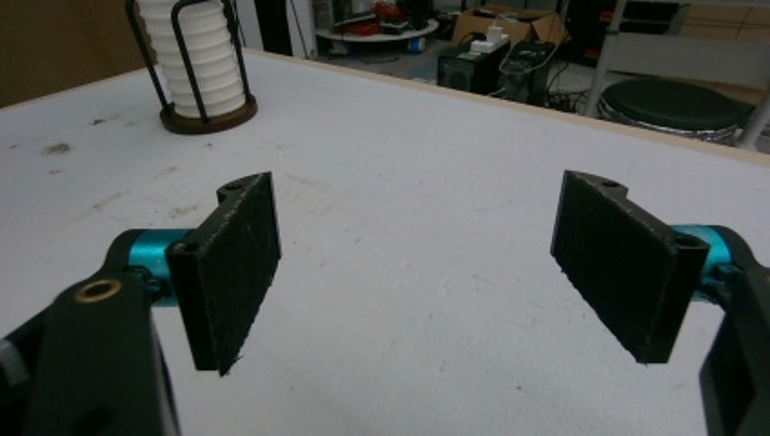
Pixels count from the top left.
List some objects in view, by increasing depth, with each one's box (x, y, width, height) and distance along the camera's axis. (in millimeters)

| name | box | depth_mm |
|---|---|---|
| cardboard box | [0, 0, 143, 107] | 858 |
| black round stool | [597, 78, 146, 66] | 970 |
| black electronic device | [498, 42, 58, 63] | 1681 |
| black electronic device | [436, 42, 74, 52] | 1696 |
| white power strip | [470, 35, 38, 18] | 1764 |
| cardboard box | [452, 5, 116, 40] | 2346 |
| white round shelf | [316, 20, 122, 34] | 3206 |
| black electronic device | [380, 22, 30, 13] | 3249 |

